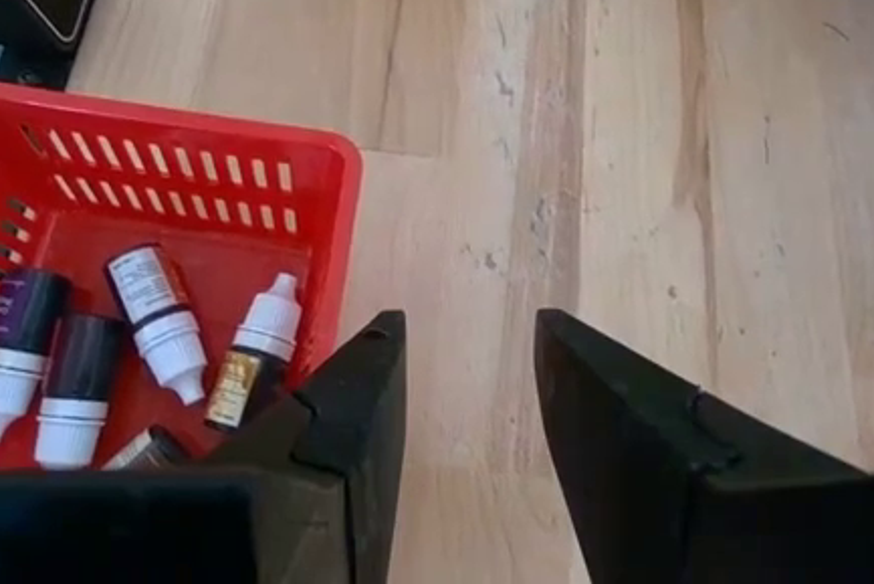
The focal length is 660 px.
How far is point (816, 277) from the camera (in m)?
0.225
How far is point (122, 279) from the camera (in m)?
0.190
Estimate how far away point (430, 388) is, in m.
0.203
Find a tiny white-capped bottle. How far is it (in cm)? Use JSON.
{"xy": [255, 364], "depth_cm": 18.2}
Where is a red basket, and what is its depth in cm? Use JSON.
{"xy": [41, 178], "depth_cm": 19.4}
